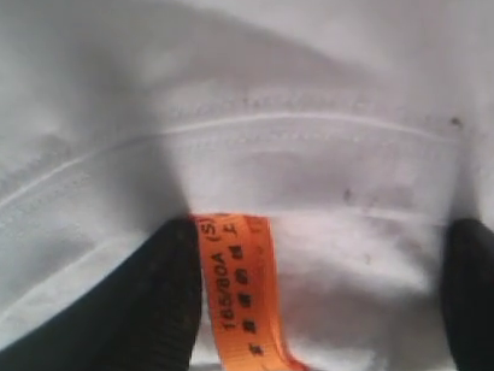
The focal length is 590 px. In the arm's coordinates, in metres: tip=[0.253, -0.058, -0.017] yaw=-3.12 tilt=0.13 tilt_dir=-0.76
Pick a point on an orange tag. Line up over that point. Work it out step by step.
Orange tag: at (235, 241)
Spot straight below the gripper: (328, 265)
Offset right in the picture ≈ -0.016 m
Offset up in the picture ≈ 0.011 m
Picture right, in the arm's axes = (cos(yaw), sin(yaw)) = (cos(-3.12), sin(-3.12)) = (-1.000, -0.022)
Picture up, in the arm's axes = (-sin(yaw), cos(yaw)) = (0.022, -1.000)
Move = offset right × picture right + offset up × picture up = -0.016 × (-1.000, -0.022) + 0.011 × (0.022, -1.000) = (0.016, -0.011) m
New position = tip + move = (0.253, -0.058) + (0.016, -0.011) = (0.269, -0.069) m
Length of the move = √(0.016² + (-0.011)²) = 0.019 m
Lined up to begin with (within 0.02 m)? 0.019 < 0.02, so yes
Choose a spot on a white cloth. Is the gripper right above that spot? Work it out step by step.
White cloth: at (239, 22)
Spot straight below the gripper: (328, 265)
Offset right in the picture ≈ -0.016 m
Offset up in the picture ≈ 0.050 m
Picture right, in the arm's axes = (cos(yaw), sin(yaw)) = (cos(-3.12), sin(-3.12)) = (-1.000, -0.022)
Picture up, in the arm's axes = (-sin(yaw), cos(yaw)) = (0.022, -1.000)
Move = offset right × picture right + offset up × picture up = -0.016 × (-1.000, -0.022) + 0.050 × (0.022, -1.000) = (0.017, -0.050) m
New position = tip + move = (0.253, -0.058) + (0.017, -0.050) = (0.270, -0.108) m
Length of the move = √(0.017² + (-0.050)²) = 0.053 m
Lined up (within 0.02 m)? 0.053 ≥ 0.02, so no
